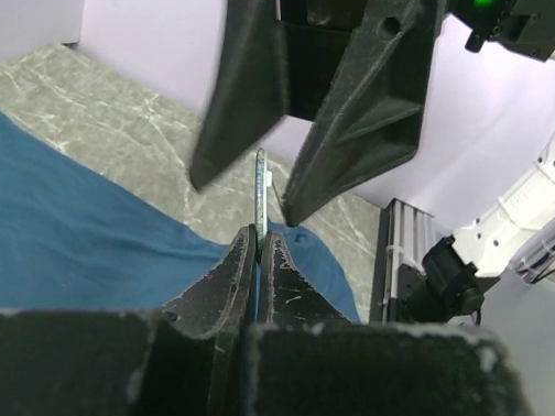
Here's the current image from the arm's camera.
Of the surface at [149, 188] and the surface at [47, 219], the more remote from the camera is the surface at [149, 188].
Relative to the camera, the surface at [280, 57] sits at a depth of 20.5 cm.
The scene depth at the surface at [383, 317] is 63.2 cm.
The surface at [107, 19] lies at roughly 80.7 cm from the camera.
The depth of the surface at [19, 11] is 68.0 cm.
The vector from the surface at [107, 19] to the surface at [19, 11] has a length of 16.3 cm.
